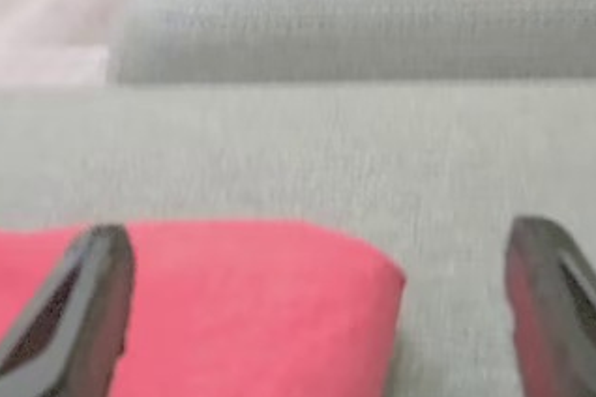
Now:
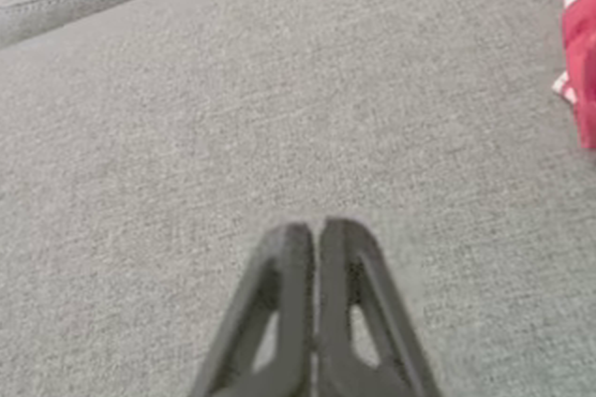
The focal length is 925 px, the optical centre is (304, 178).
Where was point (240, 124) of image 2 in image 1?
out of view
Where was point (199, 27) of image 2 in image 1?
[416, 199]
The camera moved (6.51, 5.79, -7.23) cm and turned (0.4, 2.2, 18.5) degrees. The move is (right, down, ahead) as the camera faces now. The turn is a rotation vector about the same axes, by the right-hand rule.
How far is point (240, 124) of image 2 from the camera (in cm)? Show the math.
Same point in image 1: out of view, so can't triangulate
Estimated depth ≈ 28.5 cm
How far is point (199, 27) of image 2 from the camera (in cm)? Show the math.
Same point in image 1: (416, 199)
Lens distortion: small
With the camera's turn undone = (416, 199) rotated by (-0.4, -2.2, -18.5) degrees = (383, 174)
Disparity in x = 383 - 199 = 184 px
Pixels from centre = 383 - 304 = 79 px
Depth = (focal length · move right - pixels from centre · move ahead) / disparity = (925 · 6.51 - 79 · (-7.23)) / 184 = (6021.75 - (-571.17)) / 184 = 6592.92 / 184 = 35.8 cm
